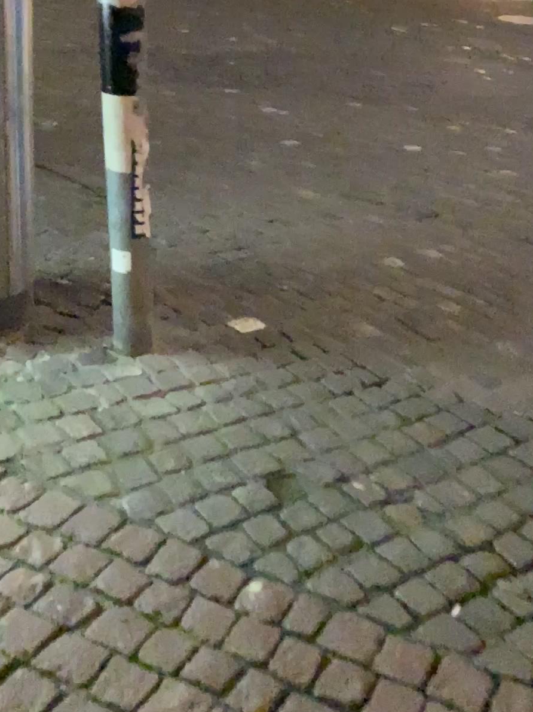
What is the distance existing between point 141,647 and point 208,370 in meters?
1.11

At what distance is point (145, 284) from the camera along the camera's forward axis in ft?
10.2

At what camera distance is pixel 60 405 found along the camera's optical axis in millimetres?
2432

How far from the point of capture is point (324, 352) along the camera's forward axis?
2876mm

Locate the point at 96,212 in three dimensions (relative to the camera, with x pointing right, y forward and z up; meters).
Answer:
(-0.69, 3.92, 0.58)

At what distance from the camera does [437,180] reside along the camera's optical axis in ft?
15.3

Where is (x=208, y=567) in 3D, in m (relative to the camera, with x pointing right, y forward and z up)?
(-0.12, 1.92, -0.43)

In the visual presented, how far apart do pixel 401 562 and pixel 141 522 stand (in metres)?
0.56

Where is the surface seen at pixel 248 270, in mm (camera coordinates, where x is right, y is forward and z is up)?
(-63, 3425, 306)

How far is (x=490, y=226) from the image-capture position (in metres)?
4.11

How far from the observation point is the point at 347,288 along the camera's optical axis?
3.35 metres

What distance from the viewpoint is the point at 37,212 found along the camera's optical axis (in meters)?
3.83

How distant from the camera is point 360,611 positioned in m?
1.83

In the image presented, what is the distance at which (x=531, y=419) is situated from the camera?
2.59m

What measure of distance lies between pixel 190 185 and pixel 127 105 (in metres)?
1.92
